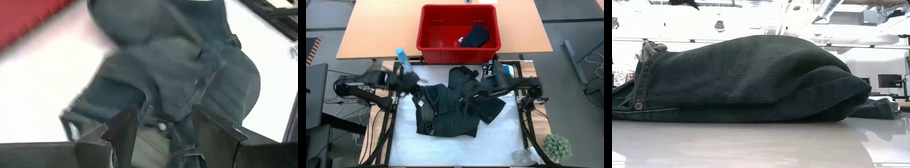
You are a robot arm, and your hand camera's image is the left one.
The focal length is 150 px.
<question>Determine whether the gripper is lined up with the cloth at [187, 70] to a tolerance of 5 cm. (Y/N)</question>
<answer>N</answer>
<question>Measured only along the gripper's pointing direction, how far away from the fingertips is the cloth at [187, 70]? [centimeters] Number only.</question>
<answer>22.8</answer>
